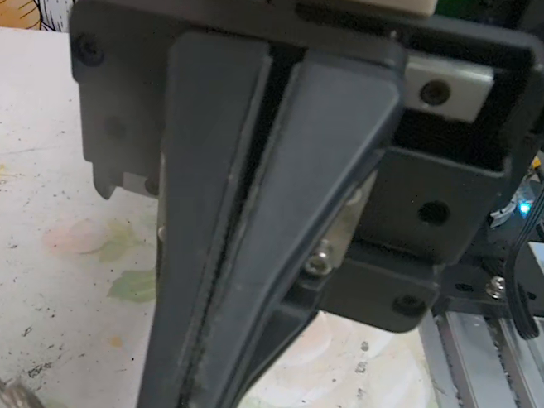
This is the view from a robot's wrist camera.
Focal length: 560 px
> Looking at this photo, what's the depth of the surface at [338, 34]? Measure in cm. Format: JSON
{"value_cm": 12.4}
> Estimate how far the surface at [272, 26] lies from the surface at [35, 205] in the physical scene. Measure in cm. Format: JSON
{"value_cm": 29.6}
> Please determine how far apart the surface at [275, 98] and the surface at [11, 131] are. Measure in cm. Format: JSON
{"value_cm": 37.8}
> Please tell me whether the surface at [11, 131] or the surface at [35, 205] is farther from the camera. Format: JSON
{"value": "surface at [11, 131]"}
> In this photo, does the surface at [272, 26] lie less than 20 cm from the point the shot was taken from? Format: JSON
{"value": true}
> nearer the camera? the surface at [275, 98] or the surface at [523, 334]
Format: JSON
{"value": "surface at [275, 98]"}
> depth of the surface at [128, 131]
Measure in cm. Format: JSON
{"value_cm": 14.0}
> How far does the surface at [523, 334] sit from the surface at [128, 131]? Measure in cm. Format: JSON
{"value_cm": 26.0}
